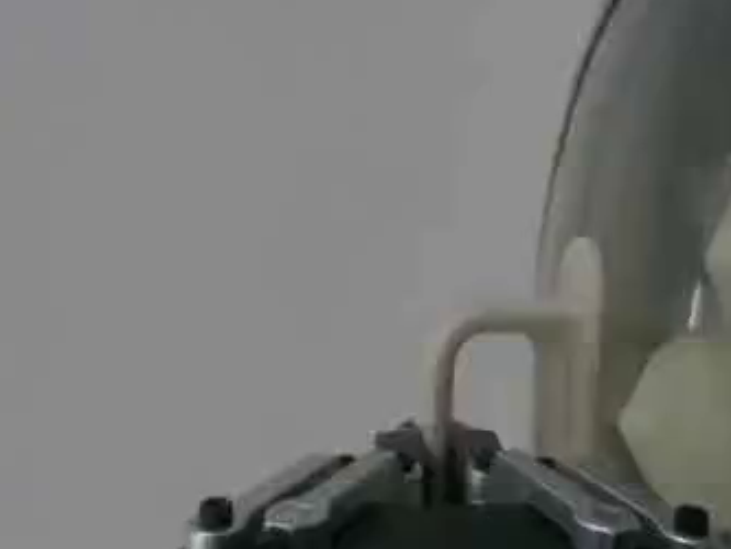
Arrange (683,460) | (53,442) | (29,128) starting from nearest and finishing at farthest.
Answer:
1. (683,460)
2. (29,128)
3. (53,442)

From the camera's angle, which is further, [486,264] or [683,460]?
[486,264]

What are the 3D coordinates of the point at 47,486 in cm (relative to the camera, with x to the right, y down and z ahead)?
(-22.0, 14.7, 51.5)

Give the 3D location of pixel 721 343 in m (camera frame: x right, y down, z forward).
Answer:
(0.134, 0.026, 0.267)

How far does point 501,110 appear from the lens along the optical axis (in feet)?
1.58

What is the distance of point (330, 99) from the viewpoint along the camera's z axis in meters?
0.48

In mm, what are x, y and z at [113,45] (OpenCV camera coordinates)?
(-159, -145, 460)

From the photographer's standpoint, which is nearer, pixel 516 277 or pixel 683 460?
pixel 683 460

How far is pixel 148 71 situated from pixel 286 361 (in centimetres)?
21.3

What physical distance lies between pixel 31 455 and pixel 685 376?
0.44 meters

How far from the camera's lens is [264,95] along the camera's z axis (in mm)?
473

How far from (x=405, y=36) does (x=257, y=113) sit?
10.8 cm

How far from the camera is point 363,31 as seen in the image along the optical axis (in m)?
0.47

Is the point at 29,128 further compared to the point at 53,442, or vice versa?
the point at 53,442

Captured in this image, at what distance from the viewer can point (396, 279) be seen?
0.51 meters

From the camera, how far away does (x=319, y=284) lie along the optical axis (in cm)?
50.9

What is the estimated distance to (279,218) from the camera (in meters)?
0.50

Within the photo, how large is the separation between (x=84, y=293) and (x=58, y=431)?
0.326 feet

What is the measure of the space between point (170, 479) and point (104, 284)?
0.14 metres

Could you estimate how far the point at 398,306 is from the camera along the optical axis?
510 mm

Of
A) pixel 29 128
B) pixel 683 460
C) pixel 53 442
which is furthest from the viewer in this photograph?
pixel 53 442

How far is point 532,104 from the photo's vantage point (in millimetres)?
480

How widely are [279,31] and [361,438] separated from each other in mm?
281
